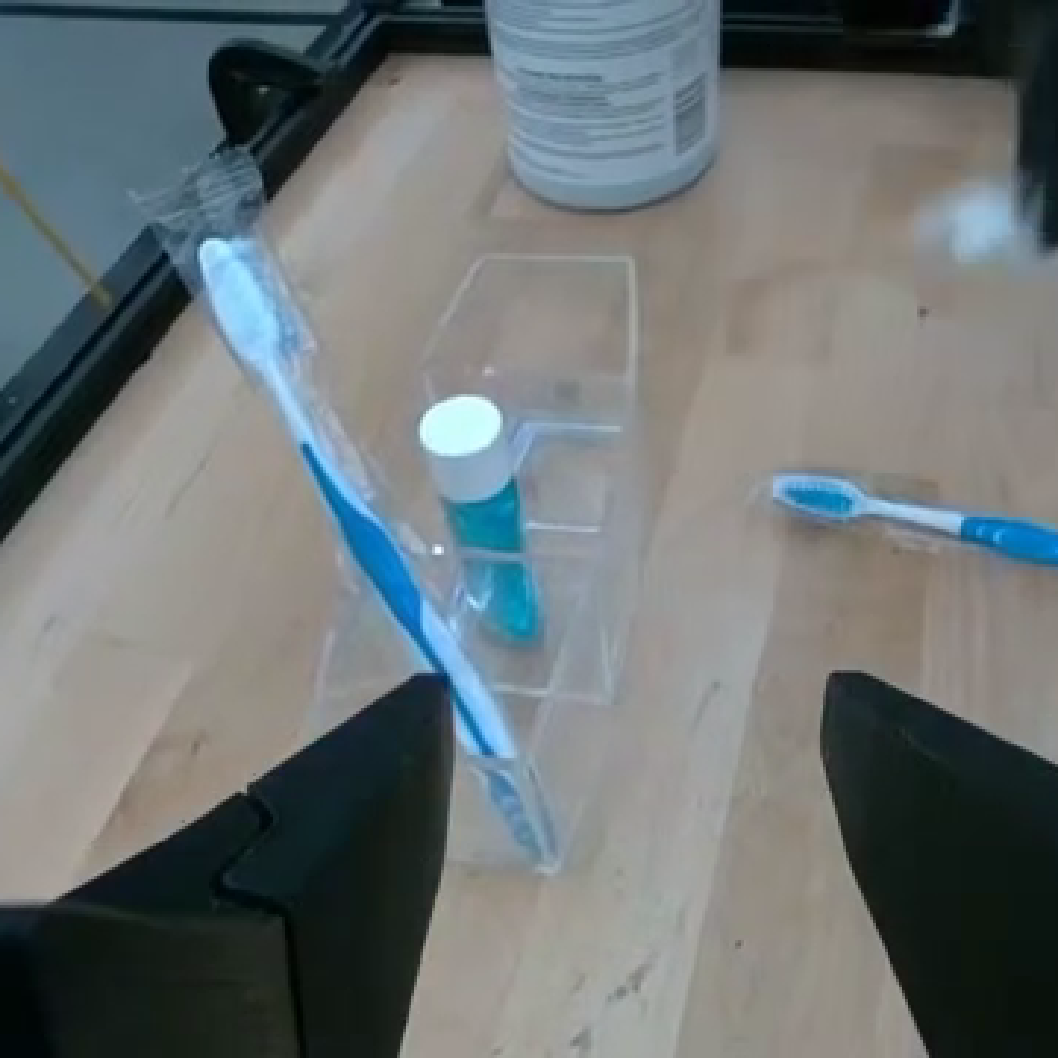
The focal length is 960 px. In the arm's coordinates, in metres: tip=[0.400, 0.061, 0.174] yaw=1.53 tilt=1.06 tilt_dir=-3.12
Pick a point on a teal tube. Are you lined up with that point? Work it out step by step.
Teal tube: pixel (477, 515)
Where the gripper would land if it went straight down: (659, 1052)
Offset right in the image ≈ -0.040 m
Offset up in the image ≈ 0.122 m
Image right, in the arm's axes = (cos(yaw), sin(yaw)) = (cos(1.53), sin(1.53)) = (0.041, 0.999)
Image up, in the arm's axes = (-sin(yaw), cos(yaw)) = (-0.999, 0.041)
Move = offset right · image right + offset up · image up = -0.040 · (0.041, 0.999) + 0.122 · (-0.999, 0.041) = (-0.124, -0.035) m
New position = tip + move = (0.400, 0.061) + (-0.124, -0.035) = (0.276, 0.026) m
Distance to move = √((-0.124)² + (-0.035)²) = 0.129 m
Lined up (within 0.02 m)? 0.129 ≥ 0.02, so no
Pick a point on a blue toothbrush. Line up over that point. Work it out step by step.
Blue toothbrush: pixel (333, 504)
Where the gripper would land if it went straight down: (659, 1052)
Offset right in the image ≈ -0.071 m
Offset up in the image ≈ 0.105 m
Image right, in the arm's axes = (cos(yaw), sin(yaw)) = (cos(1.53), sin(1.53)) = (0.041, 0.999)
Image up, in the arm's axes = (-sin(yaw), cos(yaw)) = (-0.999, 0.041)
Move = offset right · image right + offset up · image up = -0.071 · (0.041, 0.999) + 0.105 · (-0.999, 0.041) = (-0.108, -0.067) m
New position = tip + move = (0.400, 0.061) + (-0.108, -0.067) = (0.292, -0.006) m
Distance to move = √((-0.108)² + (-0.067)²) = 0.127 m
Lined up already (within 0.02 m)? 0.127 ≥ 0.02, so no
